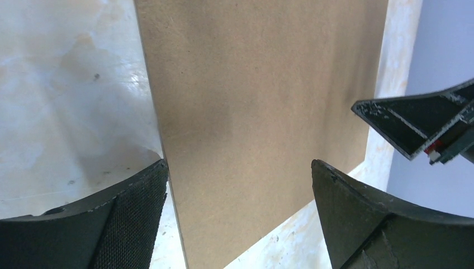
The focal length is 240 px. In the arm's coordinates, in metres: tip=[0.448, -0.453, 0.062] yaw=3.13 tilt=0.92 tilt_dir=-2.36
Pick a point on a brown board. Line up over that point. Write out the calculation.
Brown board: pixel (262, 64)
Where the gripper would land: (210, 152)
Offset right in the picture ≈ 0.046 m
Offset up in the picture ≈ 0.061 m
Picture right, in the arm's axes = (cos(yaw), sin(yaw)) = (cos(3.13), sin(3.13)) = (-1.000, 0.012)
Picture up, in the arm's axes = (-sin(yaw), cos(yaw)) = (-0.012, -1.000)
Move = offset right × picture right + offset up × picture up = 0.046 × (-1.000, 0.012) + 0.061 × (-0.012, -1.000) = (-0.047, -0.060) m
Goal = tip + move = (0.448, -0.453) + (-0.047, -0.060) = (0.401, -0.513) m
Distance to move = √((-0.047)² + (-0.060)²) = 0.076 m
Lined up already (within 0.02 m)? 0.076 ≥ 0.02, so no
